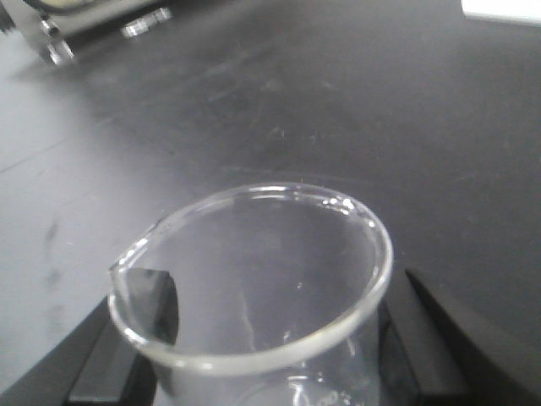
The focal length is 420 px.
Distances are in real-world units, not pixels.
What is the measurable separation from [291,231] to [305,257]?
2.0 centimetres

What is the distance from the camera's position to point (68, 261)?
0.255 metres

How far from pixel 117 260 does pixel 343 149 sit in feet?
0.500

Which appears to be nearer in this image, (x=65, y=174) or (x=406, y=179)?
(x=406, y=179)

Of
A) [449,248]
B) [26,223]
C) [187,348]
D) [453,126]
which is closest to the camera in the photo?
[187,348]

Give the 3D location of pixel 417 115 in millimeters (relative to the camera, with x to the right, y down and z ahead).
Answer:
(98, -49, 279)

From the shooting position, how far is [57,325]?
8.49 inches

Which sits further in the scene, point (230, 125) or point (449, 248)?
point (230, 125)

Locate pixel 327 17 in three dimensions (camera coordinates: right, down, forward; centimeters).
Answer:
(6.7, -19.9, 48.8)

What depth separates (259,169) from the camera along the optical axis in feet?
0.911

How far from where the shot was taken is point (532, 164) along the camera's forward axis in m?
0.214

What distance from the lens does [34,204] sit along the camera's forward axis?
0.325 meters

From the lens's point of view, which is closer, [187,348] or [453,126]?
[187,348]

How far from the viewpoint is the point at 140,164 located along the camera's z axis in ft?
1.079

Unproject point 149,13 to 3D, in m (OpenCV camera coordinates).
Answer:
(-0.200, -0.289, 0.696)

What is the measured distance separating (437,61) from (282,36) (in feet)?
0.669

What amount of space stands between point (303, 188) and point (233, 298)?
0.266 ft

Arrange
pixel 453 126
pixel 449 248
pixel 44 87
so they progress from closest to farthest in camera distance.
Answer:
1. pixel 449 248
2. pixel 453 126
3. pixel 44 87

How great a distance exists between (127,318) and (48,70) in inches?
26.63

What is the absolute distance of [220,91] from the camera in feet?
1.336

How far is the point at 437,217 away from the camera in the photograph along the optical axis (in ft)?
0.664

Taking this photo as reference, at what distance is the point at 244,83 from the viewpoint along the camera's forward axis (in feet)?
1.331

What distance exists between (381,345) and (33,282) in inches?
9.07
